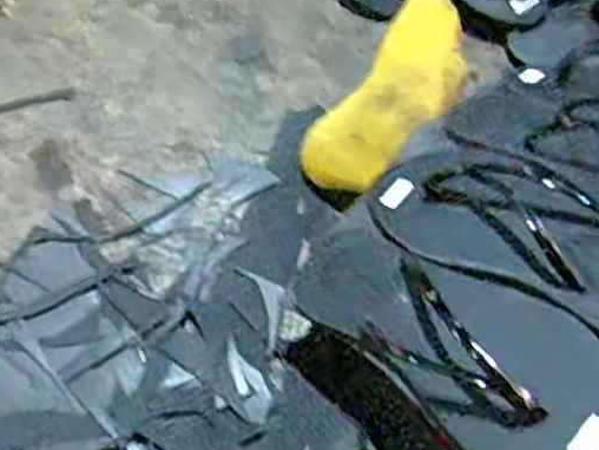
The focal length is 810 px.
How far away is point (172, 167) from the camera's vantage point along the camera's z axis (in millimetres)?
743

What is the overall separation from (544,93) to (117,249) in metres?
0.38

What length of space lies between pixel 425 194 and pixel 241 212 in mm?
200

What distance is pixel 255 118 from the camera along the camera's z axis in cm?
76.3

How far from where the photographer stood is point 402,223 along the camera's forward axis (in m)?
0.58

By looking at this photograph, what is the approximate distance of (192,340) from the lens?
2.187 feet

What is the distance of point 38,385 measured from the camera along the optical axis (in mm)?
647

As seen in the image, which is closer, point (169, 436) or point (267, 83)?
point (169, 436)

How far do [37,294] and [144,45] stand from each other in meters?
0.27

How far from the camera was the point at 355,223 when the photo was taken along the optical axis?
23.95 inches

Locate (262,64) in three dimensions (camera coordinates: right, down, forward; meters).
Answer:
(-0.037, -0.158, 0.791)

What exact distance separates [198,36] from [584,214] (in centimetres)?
44.2

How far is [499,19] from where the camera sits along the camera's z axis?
76.2 centimetres

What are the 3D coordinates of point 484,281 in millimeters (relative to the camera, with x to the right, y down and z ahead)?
(119, 36, 527)

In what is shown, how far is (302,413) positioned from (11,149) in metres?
0.36

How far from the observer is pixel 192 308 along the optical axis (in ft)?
2.23

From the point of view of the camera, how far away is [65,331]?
668mm

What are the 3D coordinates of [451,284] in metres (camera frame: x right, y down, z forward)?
(0.099, 0.038, 0.537)

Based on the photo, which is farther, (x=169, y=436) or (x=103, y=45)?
(x=103, y=45)

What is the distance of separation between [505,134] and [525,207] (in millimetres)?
92
